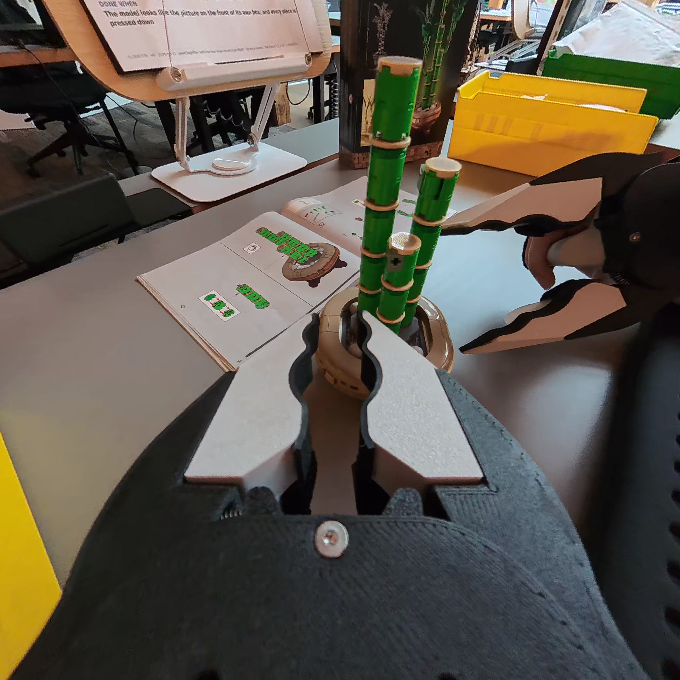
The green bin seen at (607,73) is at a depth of 0.616 metres.
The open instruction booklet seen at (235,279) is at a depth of 0.309 metres.
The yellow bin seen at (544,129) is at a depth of 0.456 metres.
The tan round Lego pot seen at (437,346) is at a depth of 0.192 metres.
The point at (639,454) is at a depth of 0.184 metres.
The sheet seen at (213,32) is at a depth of 0.323 metres.
